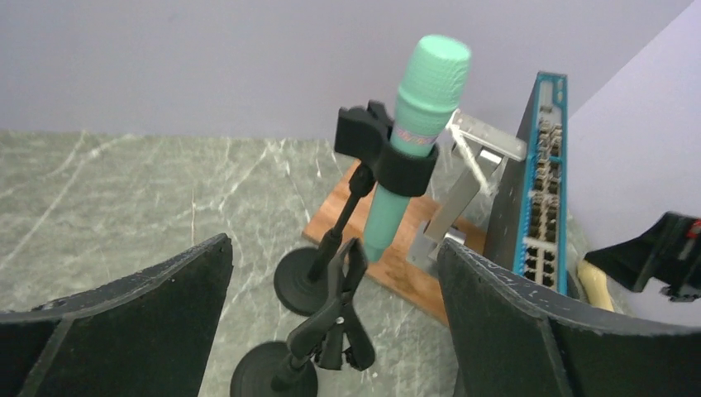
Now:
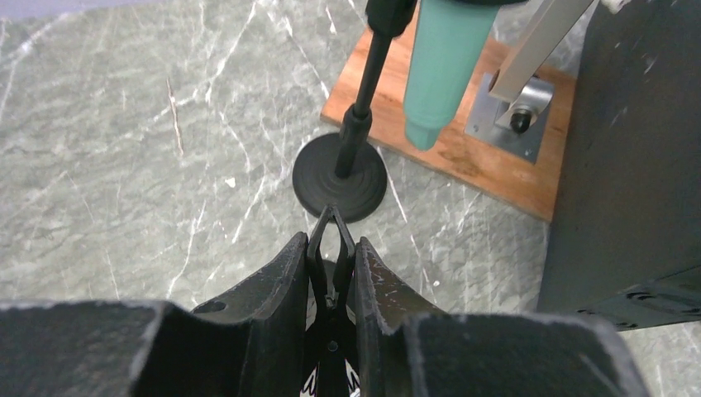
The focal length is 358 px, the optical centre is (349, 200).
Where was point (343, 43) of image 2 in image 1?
[325, 185]
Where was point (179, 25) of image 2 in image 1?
[209, 154]
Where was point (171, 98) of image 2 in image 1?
[193, 203]
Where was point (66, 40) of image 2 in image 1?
[125, 151]
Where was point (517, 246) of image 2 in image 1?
[439, 352]
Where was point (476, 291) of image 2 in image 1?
[406, 386]
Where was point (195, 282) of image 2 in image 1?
hidden
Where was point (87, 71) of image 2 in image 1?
[134, 175]
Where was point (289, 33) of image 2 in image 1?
[287, 172]
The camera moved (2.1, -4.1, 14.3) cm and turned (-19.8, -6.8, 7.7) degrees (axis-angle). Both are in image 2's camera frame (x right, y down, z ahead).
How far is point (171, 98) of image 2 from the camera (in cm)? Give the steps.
Same point in image 1: (193, 203)
Lens distortion: small
With the camera's turn undone = (193, 203) rotated by (19.8, 6.8, -7.7) degrees = (229, 96)
Parallax in x = 229 - 171 = 58 px
Pixels from centre = 229 - 349 = -120 px
Depth = (focal length * move right - pixels from centre * move ahead) / parallax = (358 * 2.1 - (-120) * 14.3) / 58 = (751.8 - (-1716)) / 58 = 2467.8 / 58 = 42.5 cm
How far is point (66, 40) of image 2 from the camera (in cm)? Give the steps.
Same point in image 1: (125, 151)
Lens distortion: small
With the camera's turn undone = (125, 151) rotated by (19.8, 6.8, -7.7) degrees = (150, 52)
Parallax in x = 150 - 66 = 84 px
Pixels from centre = 150 - 349 = -199 px
Depth = (focal length * move right - pixels from centre * move ahead) / parallax = (358 * 2.1 - (-199) * 14.3) / 84 = (751.8 - (-2845.7)) / 84 = 3597.5 / 84 = 42.8 cm
